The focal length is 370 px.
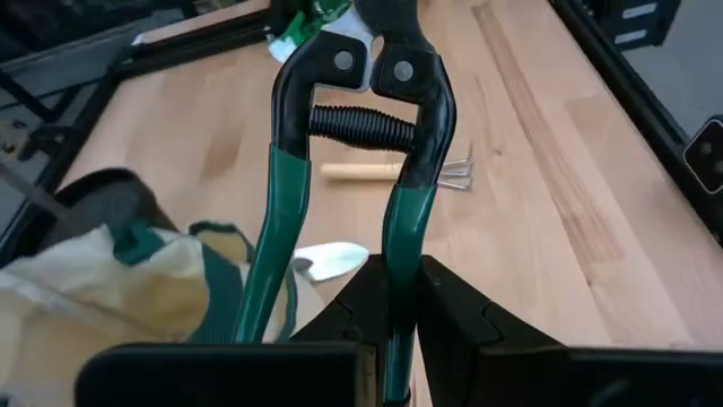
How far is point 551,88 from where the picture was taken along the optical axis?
1.303 feet

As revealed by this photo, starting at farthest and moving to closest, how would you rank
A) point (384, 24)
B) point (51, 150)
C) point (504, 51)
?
point (51, 150) > point (504, 51) > point (384, 24)

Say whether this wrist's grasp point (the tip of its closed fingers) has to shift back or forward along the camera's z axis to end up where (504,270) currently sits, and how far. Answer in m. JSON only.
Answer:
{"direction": "forward", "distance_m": 0.187}

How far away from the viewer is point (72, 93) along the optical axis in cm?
272.1

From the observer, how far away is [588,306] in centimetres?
26.6

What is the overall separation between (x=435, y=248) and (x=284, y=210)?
0.245m

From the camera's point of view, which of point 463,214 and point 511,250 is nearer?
point 511,250

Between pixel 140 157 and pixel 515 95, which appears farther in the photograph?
pixel 140 157

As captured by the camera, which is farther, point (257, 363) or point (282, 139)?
point (282, 139)

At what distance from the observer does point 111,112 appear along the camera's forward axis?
2.023 ft

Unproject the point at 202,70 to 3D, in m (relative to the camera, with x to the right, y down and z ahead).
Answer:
(-0.277, -0.233, 0.621)

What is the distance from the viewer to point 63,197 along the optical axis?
13.50 inches

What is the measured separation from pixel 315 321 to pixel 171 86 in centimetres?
67.6

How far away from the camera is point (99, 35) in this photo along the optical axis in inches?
122.13

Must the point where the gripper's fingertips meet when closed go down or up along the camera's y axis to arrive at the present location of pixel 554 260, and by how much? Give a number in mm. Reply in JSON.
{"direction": "down", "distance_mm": 24}

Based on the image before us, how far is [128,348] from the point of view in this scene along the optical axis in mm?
35

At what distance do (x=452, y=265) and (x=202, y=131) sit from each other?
0.399 m

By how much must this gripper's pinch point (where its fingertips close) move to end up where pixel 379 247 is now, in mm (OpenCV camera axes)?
(3, 18, 228)

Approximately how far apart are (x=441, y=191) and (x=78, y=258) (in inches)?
11.38

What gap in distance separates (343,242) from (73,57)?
394.7 centimetres

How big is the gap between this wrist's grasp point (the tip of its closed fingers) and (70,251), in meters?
0.228

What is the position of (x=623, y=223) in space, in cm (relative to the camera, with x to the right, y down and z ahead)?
(21.0, 1.3, 29.4)

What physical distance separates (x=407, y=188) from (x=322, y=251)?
0.853 ft

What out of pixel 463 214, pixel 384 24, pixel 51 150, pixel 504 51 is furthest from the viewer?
pixel 51 150

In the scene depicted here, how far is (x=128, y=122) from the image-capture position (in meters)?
0.585

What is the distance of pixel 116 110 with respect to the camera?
2.022 ft

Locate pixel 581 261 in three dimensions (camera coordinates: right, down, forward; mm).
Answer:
(170, 43, 285)
